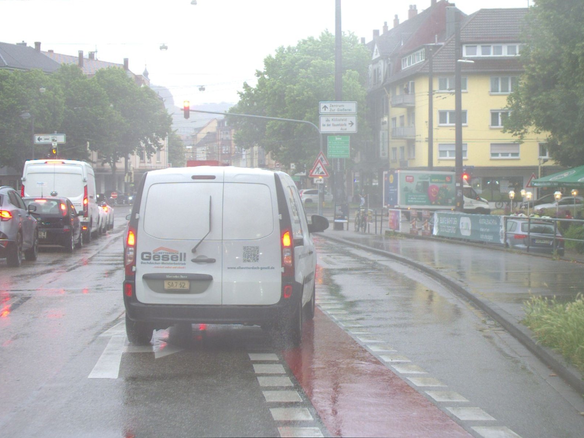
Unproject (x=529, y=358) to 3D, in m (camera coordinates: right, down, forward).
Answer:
(2.27, 1.32, 11.97)

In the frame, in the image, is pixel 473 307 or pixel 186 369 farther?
pixel 473 307

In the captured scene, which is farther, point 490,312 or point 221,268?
point 490,312

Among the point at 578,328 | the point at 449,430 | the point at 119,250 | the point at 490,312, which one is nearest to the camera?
the point at 449,430

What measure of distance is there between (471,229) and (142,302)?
25.0 meters

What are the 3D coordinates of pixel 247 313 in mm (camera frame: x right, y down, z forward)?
(-413, 867, 11522)

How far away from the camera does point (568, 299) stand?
13520mm

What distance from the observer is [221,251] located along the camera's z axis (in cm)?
1158

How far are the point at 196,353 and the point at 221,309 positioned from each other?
0.52 m

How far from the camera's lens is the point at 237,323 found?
11.6 metres

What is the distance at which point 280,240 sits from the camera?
1157 centimetres

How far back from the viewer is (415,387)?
10030mm

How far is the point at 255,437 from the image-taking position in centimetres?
1145

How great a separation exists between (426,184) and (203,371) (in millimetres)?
63916

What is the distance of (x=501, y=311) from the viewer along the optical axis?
52.6ft

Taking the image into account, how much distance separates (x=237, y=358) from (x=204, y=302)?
60 cm

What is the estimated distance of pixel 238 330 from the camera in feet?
37.8

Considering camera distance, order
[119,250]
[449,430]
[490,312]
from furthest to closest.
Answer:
1. [490,312]
2. [119,250]
3. [449,430]

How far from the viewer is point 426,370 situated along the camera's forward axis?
435 inches

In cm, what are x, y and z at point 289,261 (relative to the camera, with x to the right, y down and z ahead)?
(-2, 39, 1154)

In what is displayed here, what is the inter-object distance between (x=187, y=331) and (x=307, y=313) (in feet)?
3.71

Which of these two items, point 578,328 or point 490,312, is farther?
point 490,312

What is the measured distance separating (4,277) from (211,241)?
11.3 metres
